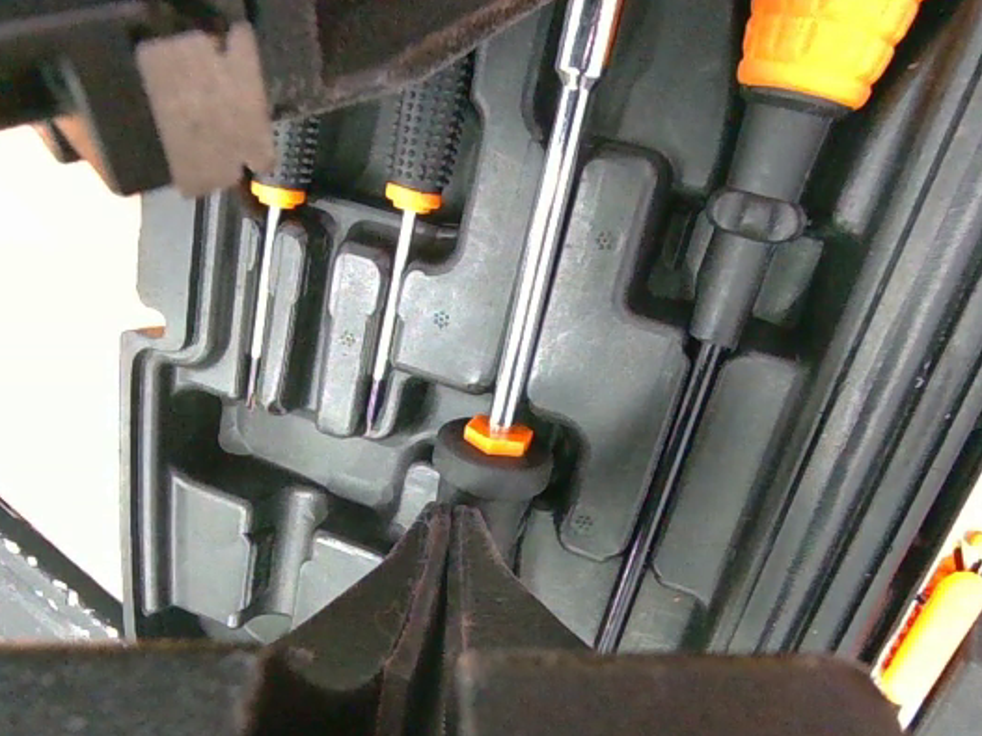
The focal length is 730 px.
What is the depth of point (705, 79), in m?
0.115
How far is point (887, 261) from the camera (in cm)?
11.2
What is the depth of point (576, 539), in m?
0.149
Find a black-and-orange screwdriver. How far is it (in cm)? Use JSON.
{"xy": [280, 190], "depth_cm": 13.6}
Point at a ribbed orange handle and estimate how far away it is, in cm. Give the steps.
Location: (818, 41)
Opposite edges: (750, 18), (892, 48)
Size in pixels = √((892 - 750)² + (48 - 18)²) = 145 px
Real size ≈ 2.0 cm
Distance = focal length × real size / size in pixels = 730 × 2.0 / 145 = 10.1 cm
